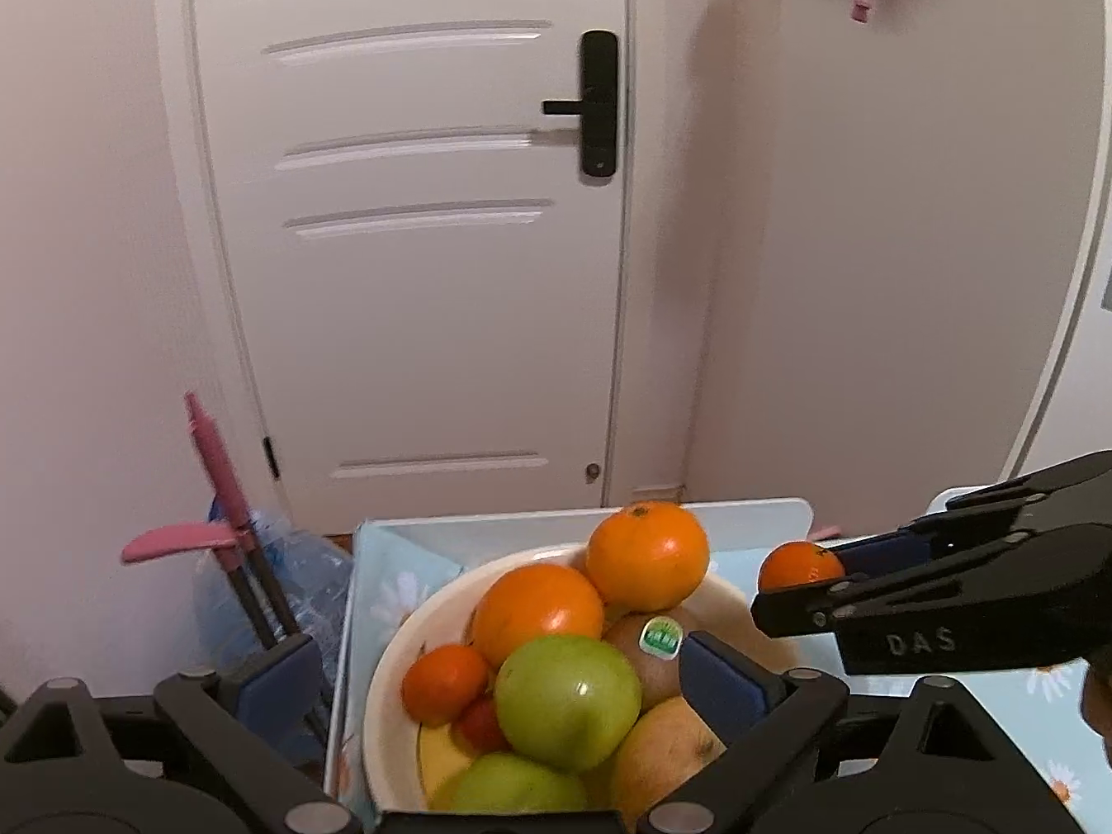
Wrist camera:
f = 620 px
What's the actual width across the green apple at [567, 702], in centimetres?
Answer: 5 centimetres.
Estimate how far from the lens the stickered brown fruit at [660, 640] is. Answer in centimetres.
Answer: 26 centimetres.
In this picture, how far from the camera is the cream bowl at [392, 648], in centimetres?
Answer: 27 centimetres.
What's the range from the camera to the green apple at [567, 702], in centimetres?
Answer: 21 centimetres.
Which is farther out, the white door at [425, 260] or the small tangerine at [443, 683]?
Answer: The white door.
